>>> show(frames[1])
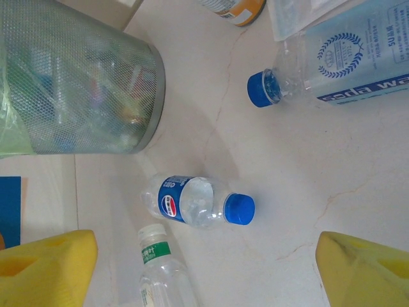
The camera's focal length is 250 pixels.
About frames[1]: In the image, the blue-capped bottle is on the right.
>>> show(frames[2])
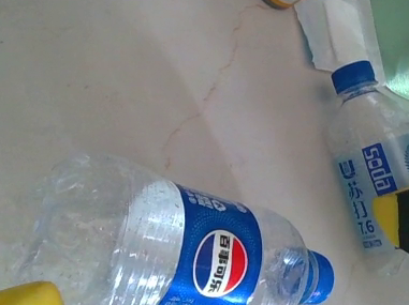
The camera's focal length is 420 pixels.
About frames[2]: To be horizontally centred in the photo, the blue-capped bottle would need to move left.
